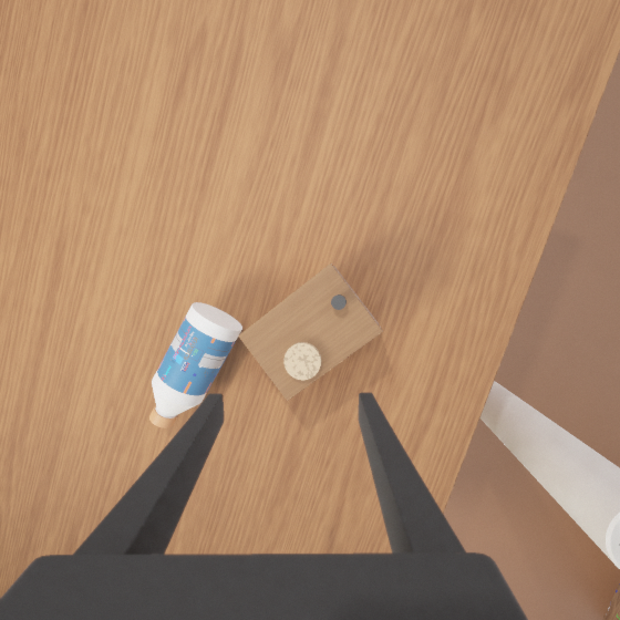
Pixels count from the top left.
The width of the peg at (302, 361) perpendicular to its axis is 0.037 metres.
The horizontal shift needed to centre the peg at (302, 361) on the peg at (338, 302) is 0.069 metres.
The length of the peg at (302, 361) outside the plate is 0.006 metres.
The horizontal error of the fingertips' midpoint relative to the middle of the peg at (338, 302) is 0.047 metres.
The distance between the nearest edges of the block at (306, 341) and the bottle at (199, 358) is 0.013 metres.
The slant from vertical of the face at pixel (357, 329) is 90°.
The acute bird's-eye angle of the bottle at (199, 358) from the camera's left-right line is 60°.
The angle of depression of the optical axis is 81°.
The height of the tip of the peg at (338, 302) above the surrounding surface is 0.012 metres.
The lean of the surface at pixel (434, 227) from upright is 90°.
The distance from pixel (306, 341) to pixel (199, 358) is 0.124 metres.
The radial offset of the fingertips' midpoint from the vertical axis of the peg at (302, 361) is 0.026 metres.
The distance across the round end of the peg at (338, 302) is 0.014 metres.
